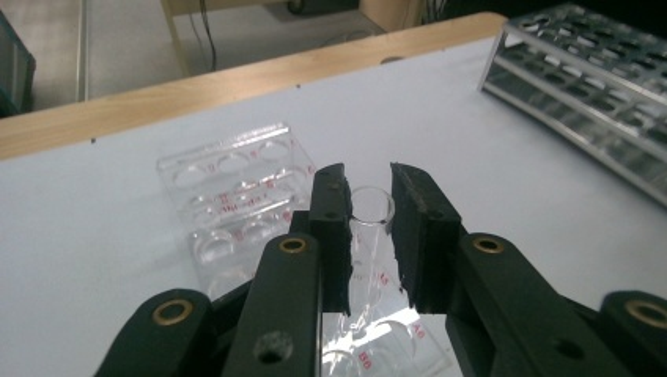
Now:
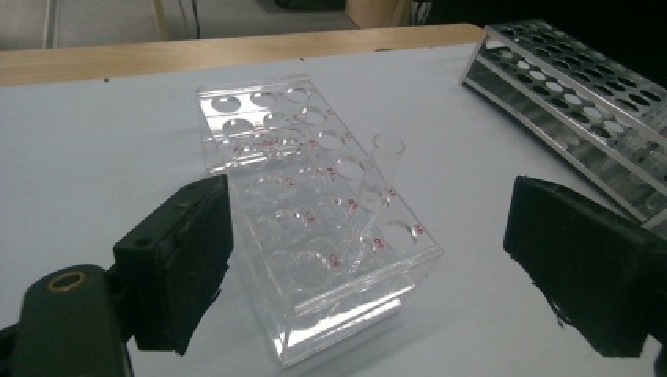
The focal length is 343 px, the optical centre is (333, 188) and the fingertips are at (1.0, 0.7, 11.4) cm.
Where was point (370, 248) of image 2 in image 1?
[358, 368]
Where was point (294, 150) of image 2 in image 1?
[270, 217]
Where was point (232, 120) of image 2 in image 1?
[198, 193]
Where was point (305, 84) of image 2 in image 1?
[284, 136]
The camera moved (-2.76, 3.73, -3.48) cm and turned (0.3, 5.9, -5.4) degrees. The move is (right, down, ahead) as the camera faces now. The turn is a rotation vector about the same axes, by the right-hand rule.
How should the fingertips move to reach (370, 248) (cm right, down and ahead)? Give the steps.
Match in image 1: (358, 368)
Lens distortion: small
Corrected for the turn = (358, 368) rotated by (-0.3, -5.9, 5.4) degrees = (306, 370)
Parallax in y = 370 - 248 = 122 px
Pixels from centre = 370 - 188 = 182 px
Depth = (focal length * move down - pixels from centre * move ahead) / parallax = (343 * 3.73 - 182 * (-3.48)) / 122 = (1279.39 - (-633.36)) / 122 = 1912.75 / 122 = 15.7 cm
Right of the camera = (x - centre x) * depth / focal length = (370 - 333) * 15.7 / 343 = 1.7 cm
Down from the camera = (y - centre y) * depth / focal length = (248 - 188) * 15.7 / 343 = 2.7 cm
Offset = (right, down, depth) - fingertips = (1.7, 2.7, 15.7) - (1.0, 0.7, 11.4) = (0.7, 2.0, 4.3) cm
Between the fingers? no
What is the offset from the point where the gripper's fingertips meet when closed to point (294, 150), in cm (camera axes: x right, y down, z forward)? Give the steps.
Match in image 1: (270, 217)
Lens distortion: small
Corrected for the turn = (270, 217) rotated by (-0.3, -5.9, 5.4) degrees = (230, 212)
Parallax in x = 230 - 294 = -64 px
Pixels from centre = 230 - 333 = -103 px
Depth = (focal length * move right - pixels from centre * move ahead) / parallax = (343 * (-2.76) - (-103) * (-3.48)) / (-64) = (-946.68 - 358.44) / (-64) = -1305.12 / (-64) = 20.4 cm
Right of the camera = (x - centre x) * depth / focal length = (294 - 333) * 20.4 / 343 = -2.3 cm
Down from the camera = (y - centre y) * depth / focal length = (150 - 188) * 20.4 / 343 = -2.3 cm
Offset = (right, down, depth) - fingertips = (-2.3, -2.3, 20.4) - (1.0, 0.7, 11.4) = (-3.3, -3.0, 9.0) cm
Between the fingers? no
